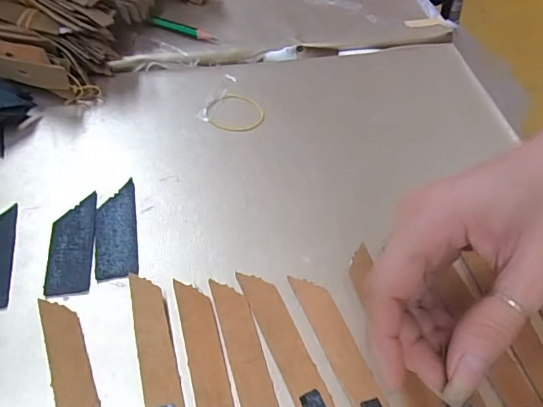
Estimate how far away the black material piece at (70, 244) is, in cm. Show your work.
Edge pixels: (91, 192), (81, 293)
Physical span ≈ 5.6 cm
Span in pixels = sqrt((91 - 81)^2 + (293 - 192)^2) = 101 px
Focal length ≈ 480 px
Distance = focal length * physical span / span in pixels = 480 * 5.6 / 101 = 26.6 cm
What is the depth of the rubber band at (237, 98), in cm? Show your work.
Edge pixels: (206, 108), (264, 118)
Physical span ≈ 4.3 cm
Span in pixels = sqrt((264 - 206)^2 + (118 - 108)^2) = 59 px
Distance = focal length * physical span / span in pixels = 480 * 4.3 / 59 = 35.0 cm
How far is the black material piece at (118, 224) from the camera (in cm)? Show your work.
Edge pixels: (130, 178), (133, 273)
Physical span ≈ 5.4 cm
Span in pixels = sqrt((133 - 130)^2 + (273 - 178)^2) = 95 px
Distance = focal length * physical span / span in pixels = 480 * 5.4 / 95 = 27.3 cm
